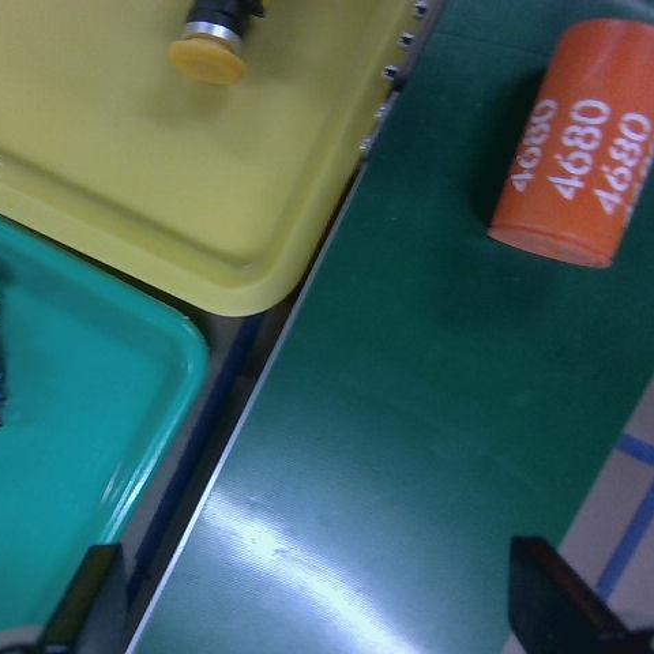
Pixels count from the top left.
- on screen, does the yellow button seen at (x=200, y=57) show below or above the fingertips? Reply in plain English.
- The yellow button seen at (x=200, y=57) appears above the fingertips in the camera image.
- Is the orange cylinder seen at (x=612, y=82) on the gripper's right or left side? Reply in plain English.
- The side of the gripper that the orange cylinder seen at (x=612, y=82) is on is the right.
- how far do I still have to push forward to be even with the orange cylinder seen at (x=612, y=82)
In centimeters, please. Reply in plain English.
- Only counting the approach direction, the orange cylinder seen at (x=612, y=82) is forward of the fingertip plane by 7.5 centimeters.
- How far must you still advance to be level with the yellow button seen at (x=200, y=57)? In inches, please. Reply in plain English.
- The forward offset of the yellow button seen at (x=200, y=57) from the gripper's fingertips along the tool axis is 6.4 inches.
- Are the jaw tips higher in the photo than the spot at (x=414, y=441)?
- No.
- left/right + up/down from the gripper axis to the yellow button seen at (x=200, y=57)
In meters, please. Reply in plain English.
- To center the yellow button seen at (x=200, y=57) on the tool axis, the gripper moves 0.045 meters to the left and 0.172 meters up.
